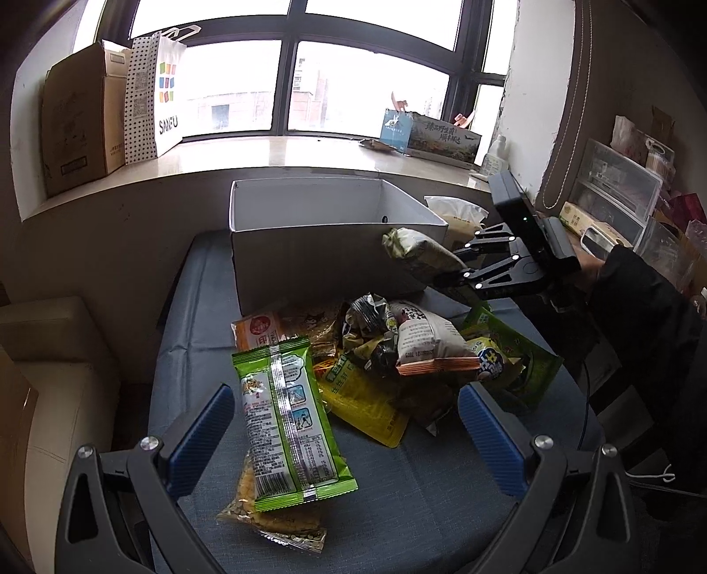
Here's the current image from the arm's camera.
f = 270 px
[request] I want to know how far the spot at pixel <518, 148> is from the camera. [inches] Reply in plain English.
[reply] The distance between the lens and the spot at pixel <518, 148> is 26.4in.
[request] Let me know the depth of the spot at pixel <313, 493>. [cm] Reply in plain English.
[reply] From the viewpoint of this photo, the spot at pixel <313, 493> is 16.3cm away.
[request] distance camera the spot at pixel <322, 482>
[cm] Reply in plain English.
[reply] The depth of the spot at pixel <322, 482> is 17.1cm.
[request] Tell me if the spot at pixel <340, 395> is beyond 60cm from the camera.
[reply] Nope.
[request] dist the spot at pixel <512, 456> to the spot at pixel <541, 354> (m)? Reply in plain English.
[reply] The vector from the spot at pixel <512, 456> to the spot at pixel <541, 354> has a length of 0.283m.
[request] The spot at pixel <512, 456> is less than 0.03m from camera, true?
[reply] Nope.
